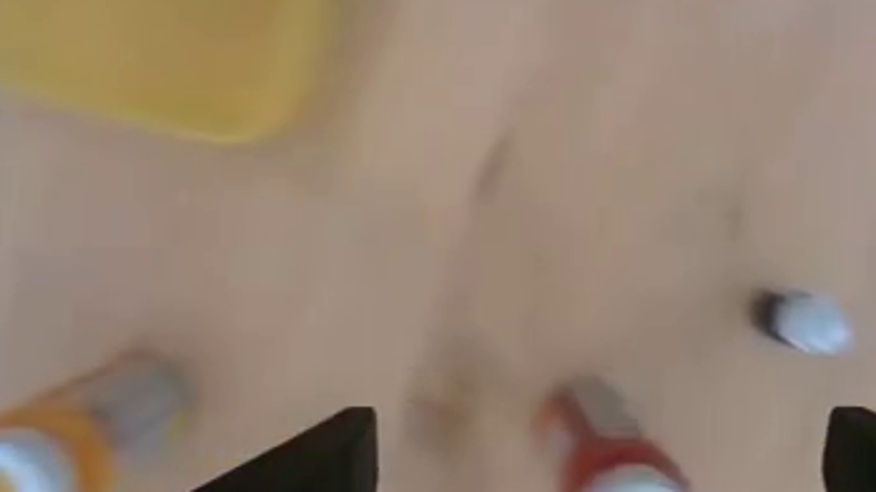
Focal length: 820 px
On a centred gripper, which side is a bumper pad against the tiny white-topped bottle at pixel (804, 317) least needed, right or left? left
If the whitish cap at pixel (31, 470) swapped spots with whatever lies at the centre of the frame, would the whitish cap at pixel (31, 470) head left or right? right
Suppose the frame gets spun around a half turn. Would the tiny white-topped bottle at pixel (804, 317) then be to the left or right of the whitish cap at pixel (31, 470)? left
